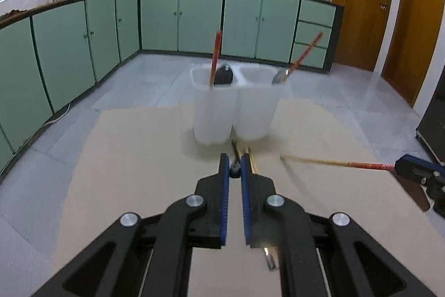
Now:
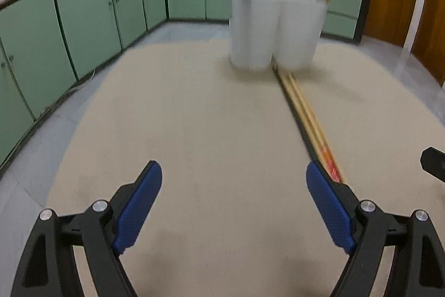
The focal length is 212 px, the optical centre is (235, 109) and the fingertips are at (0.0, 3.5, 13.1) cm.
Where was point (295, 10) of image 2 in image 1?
[252, 94]
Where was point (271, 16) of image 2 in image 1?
[231, 102]
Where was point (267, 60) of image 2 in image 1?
[226, 136]
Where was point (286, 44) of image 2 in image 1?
[243, 121]
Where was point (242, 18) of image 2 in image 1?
[206, 104]
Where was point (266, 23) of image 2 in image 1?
[226, 108]
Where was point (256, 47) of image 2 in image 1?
[217, 127]
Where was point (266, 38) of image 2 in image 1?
[226, 120]
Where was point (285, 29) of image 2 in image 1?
[243, 110]
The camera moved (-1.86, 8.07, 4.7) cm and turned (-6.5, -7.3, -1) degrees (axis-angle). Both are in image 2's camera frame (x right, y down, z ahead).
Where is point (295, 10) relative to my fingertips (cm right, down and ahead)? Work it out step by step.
In image 1: (252, 94)
Lens distortion: too large to triangulate
Depth ≈ 26.9 cm
Right of the camera ≈ 8.5 cm
Down from the camera ≈ -14.0 cm
Offset = (right, down, depth) - fingertips = (8.5, -14.0, 26.9) - (0.0, 3.5, 13.1) = (8.5, -17.5, 13.8) cm
Between the fingers? no
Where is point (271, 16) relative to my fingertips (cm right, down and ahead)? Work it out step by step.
In image 1: (231, 102)
Lens distortion: too large to triangulate
Depth ≈ 26.9 cm
Right of the camera ≈ 5.0 cm
Down from the camera ≈ -12.7 cm
Offset = (right, down, depth) - fingertips = (5.0, -12.7, 26.9) - (0.0, 3.5, 13.1) = (5.0, -16.2, 13.8) cm
Between the fingers? no
